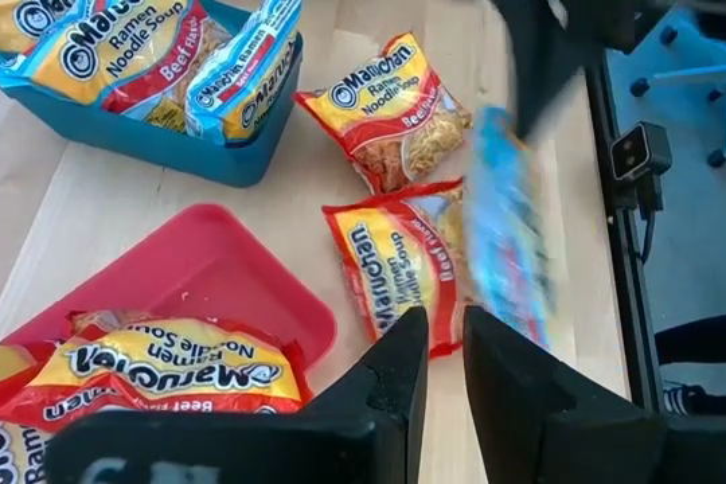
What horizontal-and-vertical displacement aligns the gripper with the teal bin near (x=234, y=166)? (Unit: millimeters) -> left 134 / up 2
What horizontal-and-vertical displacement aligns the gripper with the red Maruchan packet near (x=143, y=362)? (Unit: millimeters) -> left 130 / down 63
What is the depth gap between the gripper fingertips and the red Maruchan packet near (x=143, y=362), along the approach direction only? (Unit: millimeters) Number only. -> 72
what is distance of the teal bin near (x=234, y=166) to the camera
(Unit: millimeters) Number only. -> 319
